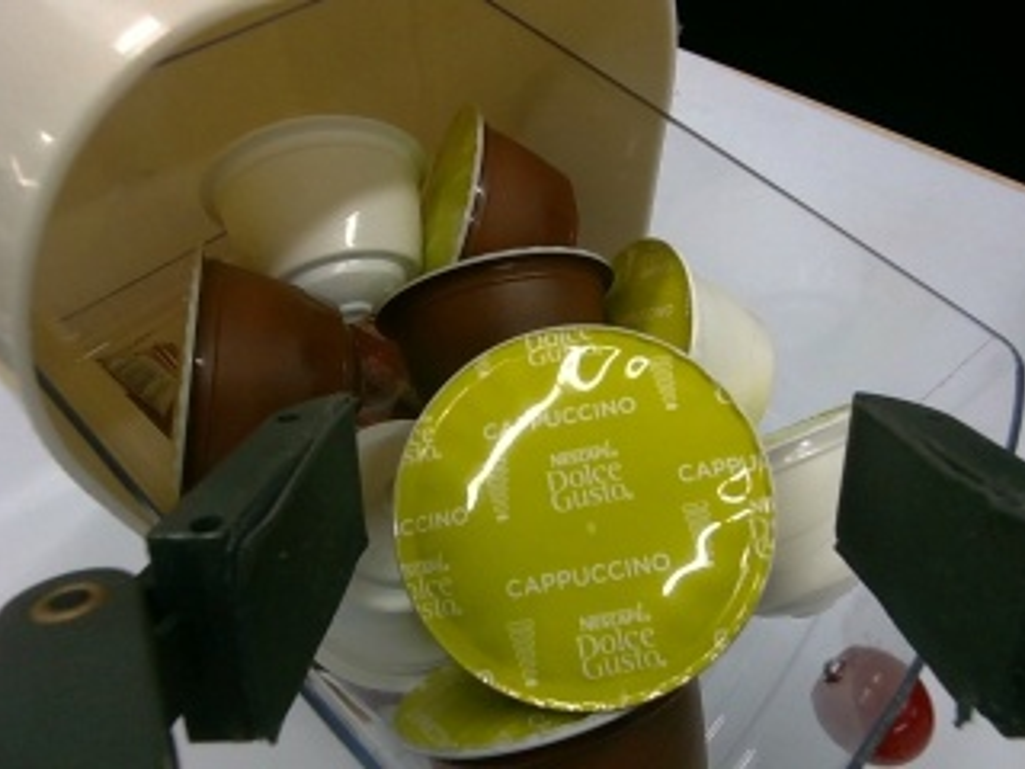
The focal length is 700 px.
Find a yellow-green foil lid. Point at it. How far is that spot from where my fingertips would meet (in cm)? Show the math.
Where the fingertips would meet: at (607, 431), depth ≈ 11.4 cm
Yellow-green foil lid: at (584, 517), depth ≈ 8.5 cm
Ahead = object depth - fingertip depth = 8.5 - 11.4 = -2.9 cm
Right of the fingertips ≈ -0.5 cm
Down from the fingertips ≈ 0.9 cm
Distance = √(ahead² + right² + down²) = √((-2.9)² + (-0.5)² + 0.9²) = 3.1 cm
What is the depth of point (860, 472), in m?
0.09
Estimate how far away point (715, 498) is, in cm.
8.5
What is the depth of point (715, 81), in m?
0.49
